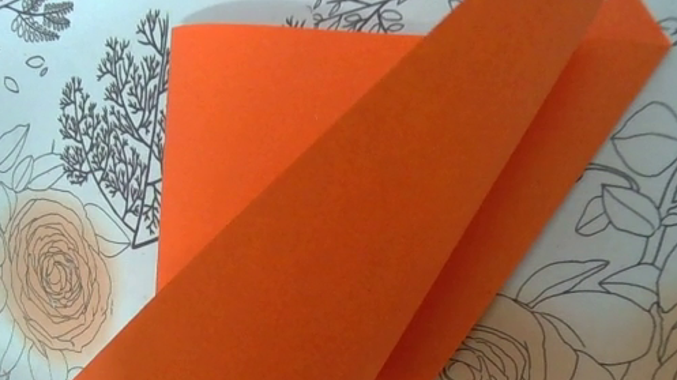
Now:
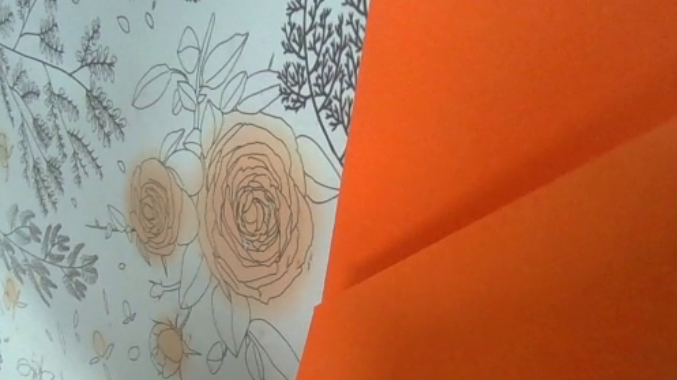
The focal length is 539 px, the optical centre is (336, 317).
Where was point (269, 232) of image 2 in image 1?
[72, 288]
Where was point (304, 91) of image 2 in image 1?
[84, 168]
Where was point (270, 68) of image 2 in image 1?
[53, 152]
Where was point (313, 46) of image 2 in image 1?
[87, 132]
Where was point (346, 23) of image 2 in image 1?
[110, 113]
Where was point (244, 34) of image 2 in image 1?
[26, 125]
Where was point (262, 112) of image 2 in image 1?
[51, 188]
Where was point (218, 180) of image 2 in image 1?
[19, 251]
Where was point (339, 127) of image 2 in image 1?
[117, 193]
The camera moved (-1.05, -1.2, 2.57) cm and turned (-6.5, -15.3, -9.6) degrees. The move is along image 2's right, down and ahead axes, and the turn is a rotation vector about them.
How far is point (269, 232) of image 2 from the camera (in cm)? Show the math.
Same point in image 1: (72, 288)
Lens distortion: small
With the camera's turn undone = (72, 288) rotated by (6.5, 15.3, 9.6) degrees = (243, 202)
Disparity in y = 202 - 232 = -30 px
Pixels from centre = 202 - 317 = -115 px
Depth = (focal length * move down - pixels from centre * move ahead) / disparity = (539 * (-1.2) - (-115) * 2.57) / (-30) = (-646.8 - (-295.55)) / (-30) = -351.25 / (-30) = 11.7 cm
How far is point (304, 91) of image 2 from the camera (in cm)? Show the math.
Same point in image 1: (84, 168)
Lens distortion: small
With the camera's turn undone = (84, 168) rotated by (6.5, 15.3, 9.6) degrees = (268, 87)
Disparity in x = 268 - 304 = -36 px
Pixels from centre = 268 - 336 = -68 px
Depth = (focal length * move right - pixels from centre * move ahead) / disparity = (539 * (-1.05) - (-68) * 2.57) / (-36) = (-565.95 - (-174.76)) / (-36) = -391.19 / (-36) = 10.9 cm
